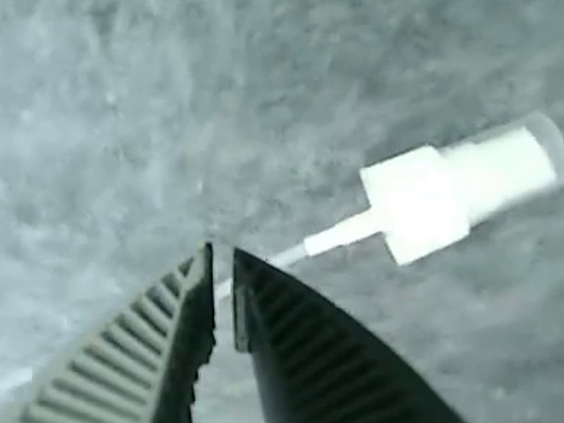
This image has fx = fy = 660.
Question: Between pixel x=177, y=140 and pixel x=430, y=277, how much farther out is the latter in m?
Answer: 0.03 m.

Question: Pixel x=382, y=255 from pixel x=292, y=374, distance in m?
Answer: 0.08 m.

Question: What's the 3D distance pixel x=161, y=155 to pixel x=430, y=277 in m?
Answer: 0.08 m.

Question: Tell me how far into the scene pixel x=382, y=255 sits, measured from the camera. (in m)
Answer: 0.18 m.

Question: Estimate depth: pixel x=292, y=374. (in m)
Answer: 0.10 m.

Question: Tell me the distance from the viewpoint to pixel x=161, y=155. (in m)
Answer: 0.16 m.

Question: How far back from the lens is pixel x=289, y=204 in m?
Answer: 0.17 m.

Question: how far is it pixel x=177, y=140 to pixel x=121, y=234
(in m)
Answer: 0.03 m.

